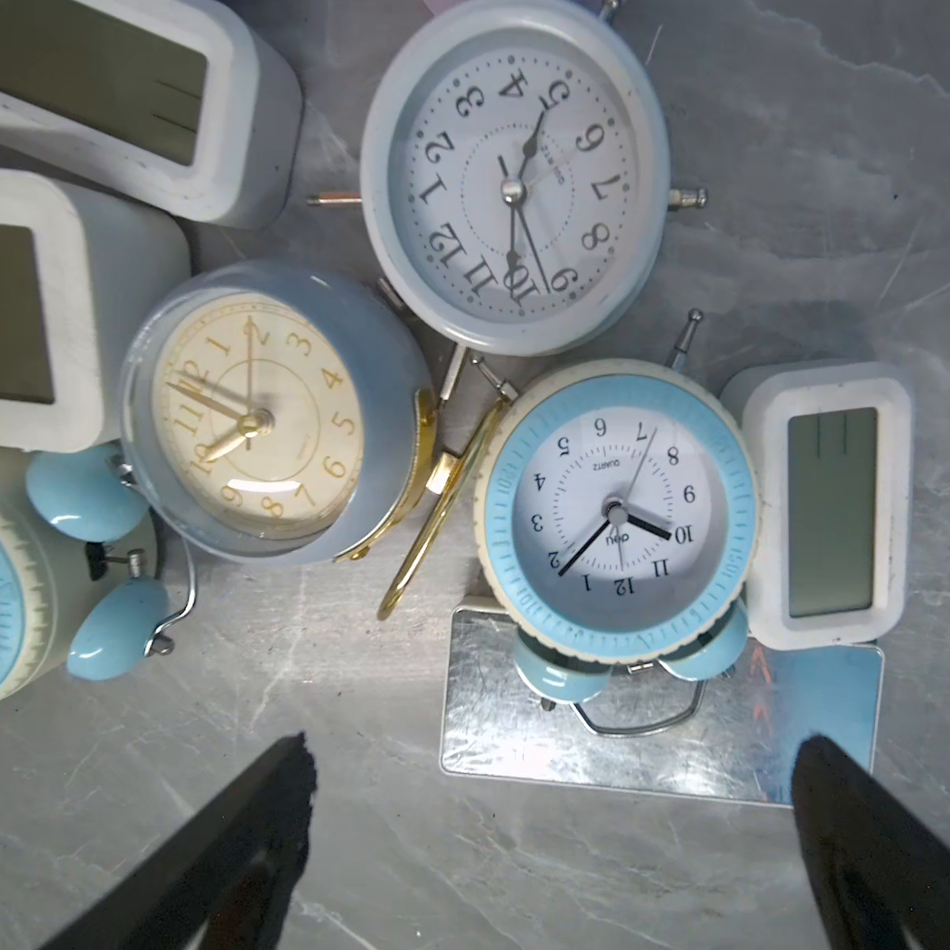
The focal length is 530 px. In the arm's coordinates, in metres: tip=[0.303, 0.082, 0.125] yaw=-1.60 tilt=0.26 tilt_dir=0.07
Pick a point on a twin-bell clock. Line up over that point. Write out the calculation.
Twin-bell clock: pixel (619, 509)
Where the gripper would land: (562, 611)
Error right in the picture ≈ 0.016 m
Error up in the picture ≈ 0.026 m
Picture right, in the arm's axes = (cos(yaw), sin(yaw)) = (cos(-1.60), sin(-1.60)) = (-0.029, -1.000)
Picture up, in the arm's axes = (-sin(yaw), cos(yaw)) = (1.000, -0.029)
Move = error right · picture right + error up · picture up = 0.016 · (-0.029, -1.000) + 0.026 · (1.000, -0.029) = (0.026, -0.017) m
New position = tip + move = (0.303, 0.082) + (0.026, -0.017) = (0.329, 0.065) m
Distance to move = √(0.026² + (-0.017)²) = 0.031 m
Lined up before moving (within 0.02 m)? 0.031 ≥ 0.02, so no
